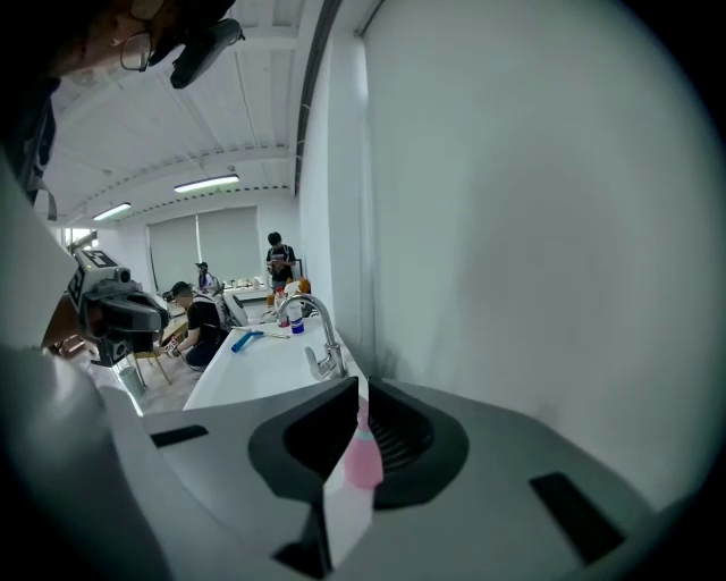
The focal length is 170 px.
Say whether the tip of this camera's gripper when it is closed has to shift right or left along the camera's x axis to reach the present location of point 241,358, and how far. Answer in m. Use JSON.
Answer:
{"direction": "left", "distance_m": 0.486}

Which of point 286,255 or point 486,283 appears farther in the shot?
point 286,255

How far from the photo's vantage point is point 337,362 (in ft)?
1.541

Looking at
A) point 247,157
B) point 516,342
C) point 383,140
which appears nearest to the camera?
point 516,342

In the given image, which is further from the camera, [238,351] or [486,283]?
[238,351]

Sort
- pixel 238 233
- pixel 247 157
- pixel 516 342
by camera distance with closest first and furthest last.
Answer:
1. pixel 516 342
2. pixel 247 157
3. pixel 238 233

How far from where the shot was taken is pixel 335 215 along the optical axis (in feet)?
2.150

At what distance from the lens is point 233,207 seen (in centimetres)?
330.5

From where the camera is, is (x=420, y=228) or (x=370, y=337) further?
(x=370, y=337)

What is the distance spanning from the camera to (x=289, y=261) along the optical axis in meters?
2.558

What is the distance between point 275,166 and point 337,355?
3710 millimetres

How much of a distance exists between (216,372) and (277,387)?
249 mm

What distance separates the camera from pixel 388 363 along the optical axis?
0.700 meters

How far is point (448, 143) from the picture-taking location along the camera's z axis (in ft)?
0.936

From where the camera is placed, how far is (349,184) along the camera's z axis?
64.5cm

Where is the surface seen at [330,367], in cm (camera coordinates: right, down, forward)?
(-9.5, 21.5, 45.6)

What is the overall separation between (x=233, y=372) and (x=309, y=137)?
1.937 m

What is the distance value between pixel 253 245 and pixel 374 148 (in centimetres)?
431.4

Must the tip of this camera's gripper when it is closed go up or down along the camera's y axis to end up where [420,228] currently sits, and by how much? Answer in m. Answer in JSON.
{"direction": "up", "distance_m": 0.220}

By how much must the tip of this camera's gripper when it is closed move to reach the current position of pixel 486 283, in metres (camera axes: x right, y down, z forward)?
(0.231, -0.068, 0.171)

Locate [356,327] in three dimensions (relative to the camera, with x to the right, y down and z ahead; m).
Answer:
(-0.036, 0.172, 0.797)

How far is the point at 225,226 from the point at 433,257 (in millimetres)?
4950

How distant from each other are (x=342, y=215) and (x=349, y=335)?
53.8cm

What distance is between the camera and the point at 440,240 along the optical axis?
37.0 centimetres

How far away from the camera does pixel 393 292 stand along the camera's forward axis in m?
0.605

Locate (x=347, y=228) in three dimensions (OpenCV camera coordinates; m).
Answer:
(-0.070, -0.260, 0.686)

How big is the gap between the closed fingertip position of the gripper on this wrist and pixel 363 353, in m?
0.778
